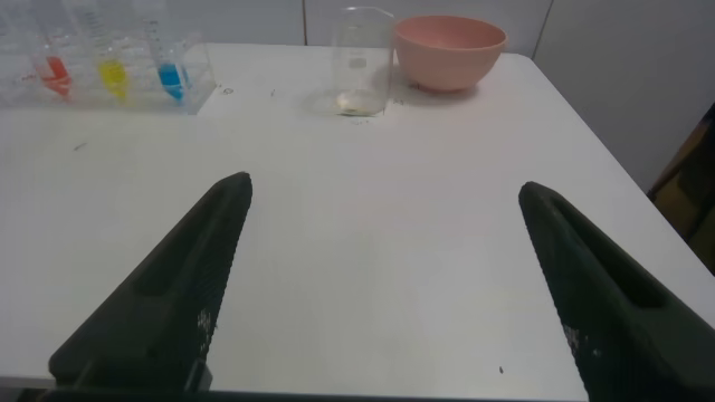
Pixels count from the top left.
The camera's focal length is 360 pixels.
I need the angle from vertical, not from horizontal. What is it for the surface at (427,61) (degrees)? 19 degrees.
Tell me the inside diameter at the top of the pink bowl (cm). 14 cm.
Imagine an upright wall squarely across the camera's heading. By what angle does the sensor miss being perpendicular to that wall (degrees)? 49 degrees.
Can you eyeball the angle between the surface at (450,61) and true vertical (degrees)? 19 degrees.
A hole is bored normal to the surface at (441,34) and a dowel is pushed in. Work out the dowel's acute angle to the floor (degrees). 24 degrees.
